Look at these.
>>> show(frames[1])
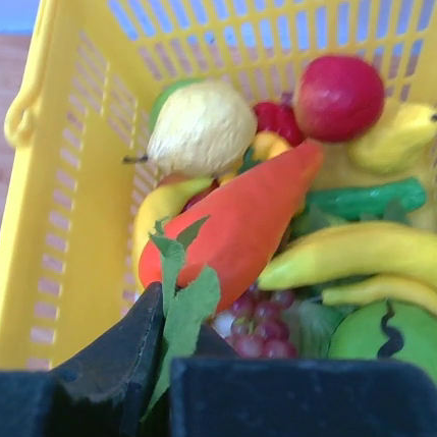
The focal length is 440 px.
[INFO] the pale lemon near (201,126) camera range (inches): 12
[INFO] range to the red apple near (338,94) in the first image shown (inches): 13
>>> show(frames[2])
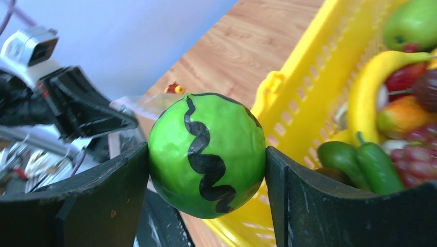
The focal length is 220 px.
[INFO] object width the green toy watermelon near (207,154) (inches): 3
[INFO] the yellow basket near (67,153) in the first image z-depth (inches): 12
